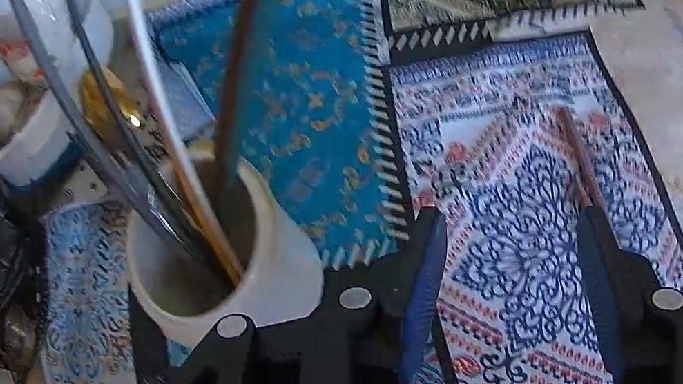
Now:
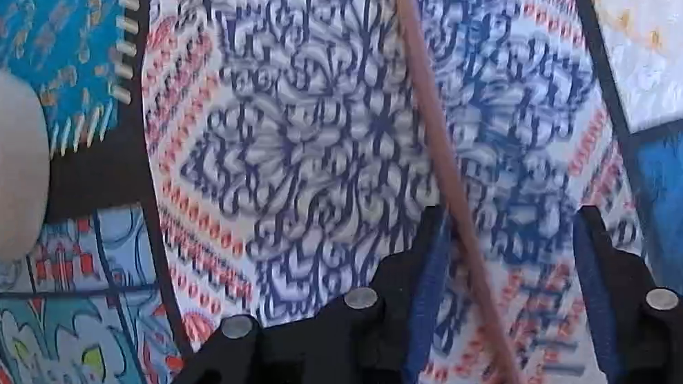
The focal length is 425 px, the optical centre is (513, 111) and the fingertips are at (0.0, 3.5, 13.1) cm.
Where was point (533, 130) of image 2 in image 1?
[640, 243]
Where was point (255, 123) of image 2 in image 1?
[499, 249]
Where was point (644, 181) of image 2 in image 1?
out of view
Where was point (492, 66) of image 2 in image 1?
[617, 215]
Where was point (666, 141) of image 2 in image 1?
out of view
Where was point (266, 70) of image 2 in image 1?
[502, 223]
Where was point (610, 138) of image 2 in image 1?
[676, 243]
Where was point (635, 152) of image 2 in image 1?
out of view
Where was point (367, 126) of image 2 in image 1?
[562, 248]
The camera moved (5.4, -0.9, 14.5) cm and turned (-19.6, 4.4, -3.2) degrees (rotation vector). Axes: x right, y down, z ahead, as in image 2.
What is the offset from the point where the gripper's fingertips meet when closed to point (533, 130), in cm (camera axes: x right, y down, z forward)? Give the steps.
Same point in image 1: (640, 243)
Lens distortion: too large to triangulate
Depth ≈ 13.9 cm
Right of the camera = (x − centre x) × depth ÷ focal length = (533 − 513) × 13.9 ÷ 425 = 0.7 cm
Down from the camera = (y − centre y) × depth ÷ focal length = (130 − 111) × 13.9 ÷ 425 = 0.6 cm
From the fingertips = (right, down, depth) − fingertips = (0.7, 0.6, 13.9) − (0.0, 3.5, 13.1) = (0.7, -2.9, 0.8) cm
Between the fingers? no
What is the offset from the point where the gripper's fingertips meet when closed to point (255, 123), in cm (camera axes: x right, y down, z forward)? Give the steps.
Same point in image 1: (499, 249)
Lens distortion: too large to triangulate
Depth ≈ 12.0 cm
Right of the camera ≈ -8.4 cm
Down from the camera ≈ 0.4 cm
From the fingertips = (right, down, depth) − fingertips = (-8.4, 0.4, 12.0) − (0.0, 3.5, 13.1) = (-8.4, -3.1, -1.1) cm
Between the fingers? no
